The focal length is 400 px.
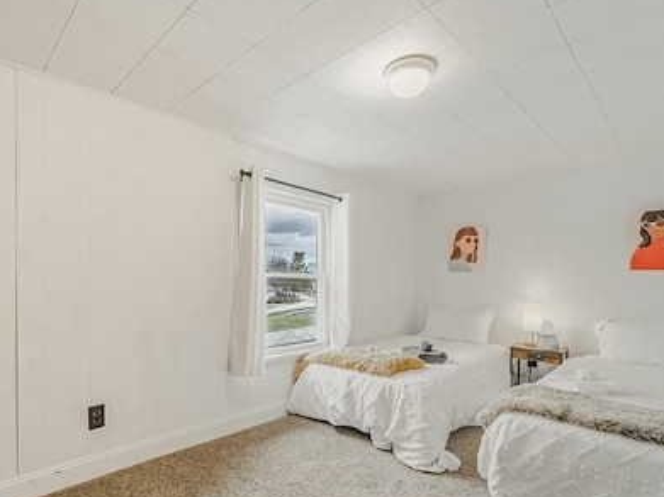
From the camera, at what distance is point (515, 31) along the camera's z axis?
5.98ft

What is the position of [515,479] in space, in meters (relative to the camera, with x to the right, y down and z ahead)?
(0.87, 1.12, 1.92)

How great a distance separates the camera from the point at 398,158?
3.50 meters

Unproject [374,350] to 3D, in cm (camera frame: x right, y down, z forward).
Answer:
(32, 83, 319)

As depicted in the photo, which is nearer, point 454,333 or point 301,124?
point 301,124

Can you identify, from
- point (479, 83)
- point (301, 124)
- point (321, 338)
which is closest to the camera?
point (479, 83)

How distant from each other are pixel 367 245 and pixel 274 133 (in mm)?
1690

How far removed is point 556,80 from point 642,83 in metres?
0.46

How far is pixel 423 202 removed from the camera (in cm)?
491

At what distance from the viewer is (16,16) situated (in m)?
1.58

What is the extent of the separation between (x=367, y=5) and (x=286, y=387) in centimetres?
262

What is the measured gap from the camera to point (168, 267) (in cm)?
246

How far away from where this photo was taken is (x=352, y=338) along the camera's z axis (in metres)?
3.87

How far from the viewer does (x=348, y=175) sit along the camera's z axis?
3.99 meters

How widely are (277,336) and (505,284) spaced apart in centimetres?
240

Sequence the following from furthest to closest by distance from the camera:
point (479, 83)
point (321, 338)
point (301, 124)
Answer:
point (321, 338) > point (301, 124) > point (479, 83)

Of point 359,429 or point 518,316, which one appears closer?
point 359,429

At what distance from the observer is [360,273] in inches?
160

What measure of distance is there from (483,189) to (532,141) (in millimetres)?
1344

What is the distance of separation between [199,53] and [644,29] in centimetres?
187

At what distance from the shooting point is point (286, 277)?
3454 mm

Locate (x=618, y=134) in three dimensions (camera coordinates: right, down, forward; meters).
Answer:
(1.94, -0.75, 3.06)

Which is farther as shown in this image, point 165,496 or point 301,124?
point 301,124
